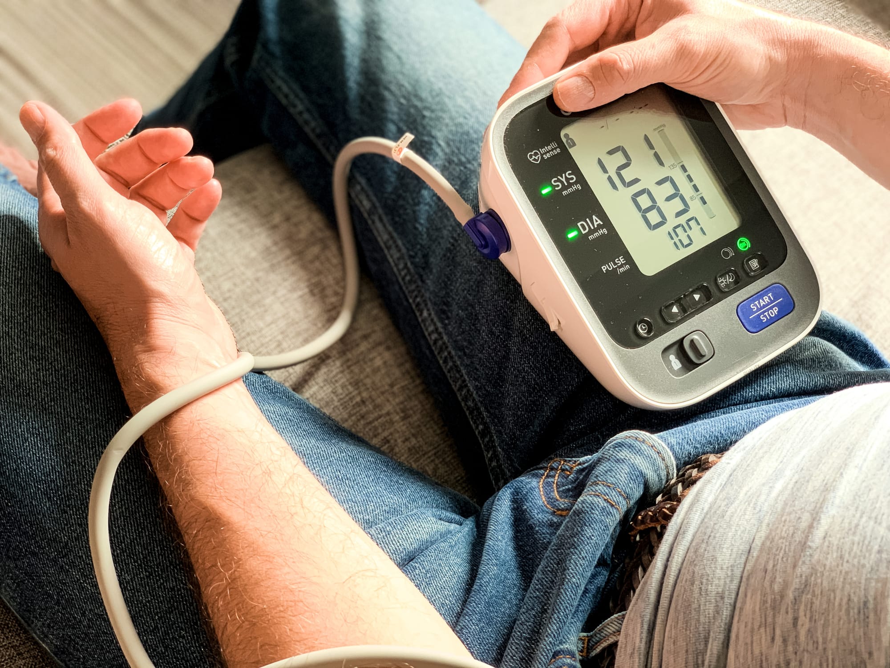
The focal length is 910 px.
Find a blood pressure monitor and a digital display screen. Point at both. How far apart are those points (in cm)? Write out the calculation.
Blood pressure monitor: at (647, 240), depth ~ 43.6 cm
Digital display screen: at (650, 179), depth ~ 43.9 cm
Gap across the image ~ 3.0 cm
Depth gap = 43.9 - 43.6 = 0.3 cm
Distance = sqrt(gap across the image**2 + depth gap**2) = sqrt(3.0**2 + 0.3**2) = 3.0 cm
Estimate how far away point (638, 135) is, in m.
0.44
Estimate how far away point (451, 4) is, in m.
0.55
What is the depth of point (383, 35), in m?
0.53
